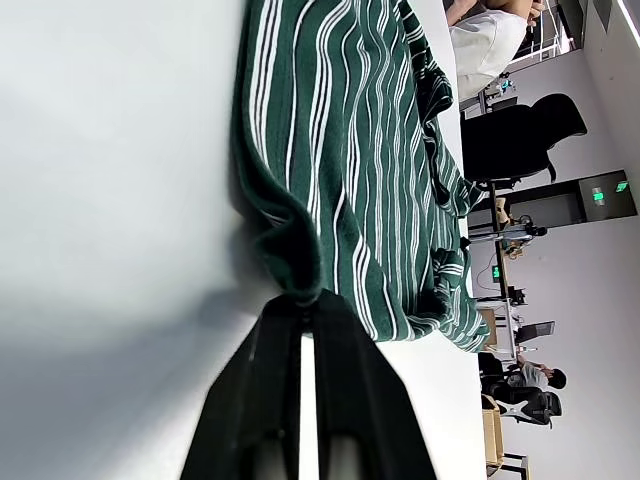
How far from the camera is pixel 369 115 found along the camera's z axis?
0.656 feet

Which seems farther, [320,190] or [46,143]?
[320,190]

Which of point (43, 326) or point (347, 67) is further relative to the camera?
point (347, 67)

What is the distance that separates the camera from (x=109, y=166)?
0.078m

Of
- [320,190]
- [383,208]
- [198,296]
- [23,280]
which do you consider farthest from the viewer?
[383,208]

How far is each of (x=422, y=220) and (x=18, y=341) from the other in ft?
0.931

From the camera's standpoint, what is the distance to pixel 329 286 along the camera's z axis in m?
0.128

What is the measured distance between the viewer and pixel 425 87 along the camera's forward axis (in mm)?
341

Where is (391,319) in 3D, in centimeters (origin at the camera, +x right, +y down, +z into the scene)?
(4.2, 3.2, 17.2)

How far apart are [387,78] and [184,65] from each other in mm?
189

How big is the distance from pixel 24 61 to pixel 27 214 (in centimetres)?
3.5

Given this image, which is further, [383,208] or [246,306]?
[383,208]

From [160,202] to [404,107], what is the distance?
10.34 inches

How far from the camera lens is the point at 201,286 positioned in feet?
0.300

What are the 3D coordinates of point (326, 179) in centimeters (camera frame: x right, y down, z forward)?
(0.5, -4.0, 14.3)

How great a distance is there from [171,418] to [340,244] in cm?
9.4

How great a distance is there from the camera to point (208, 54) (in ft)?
0.337

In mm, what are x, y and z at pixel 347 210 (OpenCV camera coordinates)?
(15, -26, 149)

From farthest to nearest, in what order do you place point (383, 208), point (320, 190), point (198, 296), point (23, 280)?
1. point (383, 208)
2. point (320, 190)
3. point (198, 296)
4. point (23, 280)

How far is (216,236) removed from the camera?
0.316 ft

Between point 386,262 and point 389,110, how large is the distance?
0.124m

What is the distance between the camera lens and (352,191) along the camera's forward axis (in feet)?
0.543

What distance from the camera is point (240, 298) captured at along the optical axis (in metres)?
0.101
